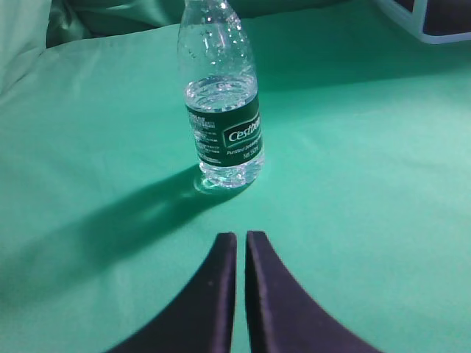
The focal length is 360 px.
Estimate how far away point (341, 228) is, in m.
0.274
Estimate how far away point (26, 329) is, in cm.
24.5
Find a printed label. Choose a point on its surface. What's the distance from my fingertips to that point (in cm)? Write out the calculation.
Where the fingertips would meet: pixel (242, 259), depth ≈ 12.0 cm
Printed label: pixel (228, 136), depth ≈ 27.7 cm
Forward = object depth − fingertip depth = 27.7 − 12.0 = 15.7 cm
Right of the fingertips ≈ -0.8 cm
Down from the fingertips ≈ -5.3 cm
Distance = √(forward² + right² + down²) = √(15.7² + (-0.8)² + (-5.3)²) = 16.6 cm
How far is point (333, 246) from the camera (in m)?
0.263
